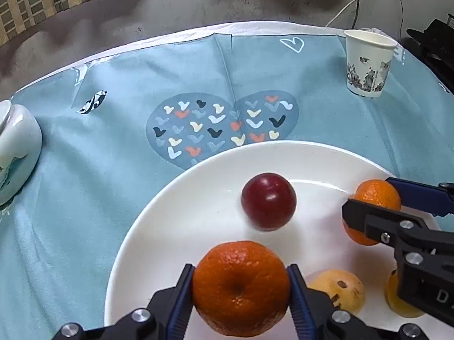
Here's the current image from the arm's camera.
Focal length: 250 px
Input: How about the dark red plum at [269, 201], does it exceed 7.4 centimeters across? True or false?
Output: false
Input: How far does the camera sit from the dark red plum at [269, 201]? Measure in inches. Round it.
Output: Looks like 6 inches.
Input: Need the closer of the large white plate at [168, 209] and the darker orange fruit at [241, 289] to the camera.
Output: It's the darker orange fruit.
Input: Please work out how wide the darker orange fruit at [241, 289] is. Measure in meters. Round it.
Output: 0.04 meters or so.
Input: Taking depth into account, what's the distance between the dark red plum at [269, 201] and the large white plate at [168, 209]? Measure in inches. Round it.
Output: approx 3 inches
